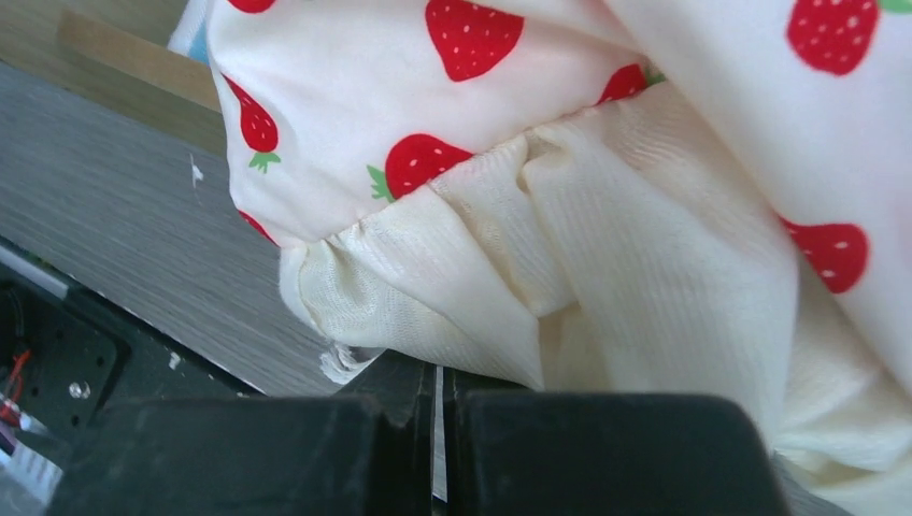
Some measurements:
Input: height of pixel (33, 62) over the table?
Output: Its height is 125 mm.
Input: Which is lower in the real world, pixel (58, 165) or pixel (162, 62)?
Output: Pixel (58, 165) is lower.
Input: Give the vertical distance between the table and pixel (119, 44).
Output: It's 123 mm up.
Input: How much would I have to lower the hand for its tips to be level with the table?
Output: The drop is 92 mm.
